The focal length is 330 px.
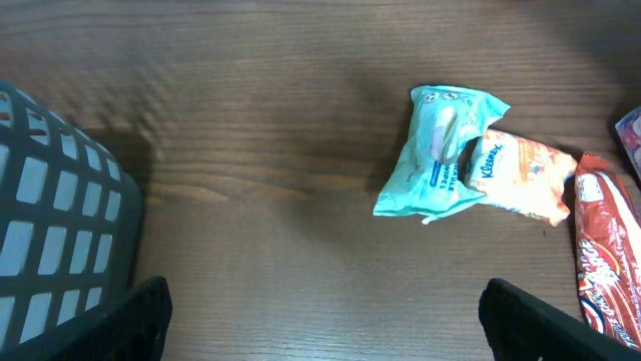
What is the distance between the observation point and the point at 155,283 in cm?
9.1

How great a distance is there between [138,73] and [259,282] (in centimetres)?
23.9

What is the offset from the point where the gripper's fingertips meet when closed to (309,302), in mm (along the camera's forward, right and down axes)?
(159, -9, 61)

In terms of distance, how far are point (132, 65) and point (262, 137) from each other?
16.2cm

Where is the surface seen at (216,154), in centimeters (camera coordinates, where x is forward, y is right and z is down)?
(29.3, -9.5, -2.4)

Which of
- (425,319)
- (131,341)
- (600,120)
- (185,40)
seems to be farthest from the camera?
(185,40)

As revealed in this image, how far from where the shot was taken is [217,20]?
12.99 inches

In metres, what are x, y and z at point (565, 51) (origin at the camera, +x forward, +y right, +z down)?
(0.287, 0.217, -0.116)

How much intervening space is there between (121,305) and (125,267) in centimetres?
22.7

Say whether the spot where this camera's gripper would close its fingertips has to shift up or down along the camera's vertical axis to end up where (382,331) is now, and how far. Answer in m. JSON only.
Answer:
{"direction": "down", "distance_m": 0.079}

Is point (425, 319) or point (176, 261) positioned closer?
point (425, 319)

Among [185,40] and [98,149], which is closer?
[98,149]

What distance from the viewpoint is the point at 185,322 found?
0.851 ft

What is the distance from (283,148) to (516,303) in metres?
0.231

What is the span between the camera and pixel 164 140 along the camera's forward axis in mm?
301

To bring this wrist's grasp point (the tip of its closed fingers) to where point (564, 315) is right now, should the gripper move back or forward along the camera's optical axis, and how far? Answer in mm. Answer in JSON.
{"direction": "back", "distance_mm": 23}

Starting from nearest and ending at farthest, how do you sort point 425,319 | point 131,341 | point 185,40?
1. point 131,341
2. point 425,319
3. point 185,40

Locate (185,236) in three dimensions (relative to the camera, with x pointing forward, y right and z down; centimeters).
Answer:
(27.7, -11.7, 4.7)

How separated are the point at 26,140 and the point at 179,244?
0.130m

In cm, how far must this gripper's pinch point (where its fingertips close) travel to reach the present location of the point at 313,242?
17.1

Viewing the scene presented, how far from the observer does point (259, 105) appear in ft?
0.988

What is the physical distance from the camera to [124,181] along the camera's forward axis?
268mm

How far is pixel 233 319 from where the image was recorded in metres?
0.256

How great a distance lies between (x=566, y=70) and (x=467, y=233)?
0.566 ft

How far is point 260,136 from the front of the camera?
293mm

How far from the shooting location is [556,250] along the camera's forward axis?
247 millimetres

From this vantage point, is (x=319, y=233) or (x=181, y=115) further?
(x=181, y=115)
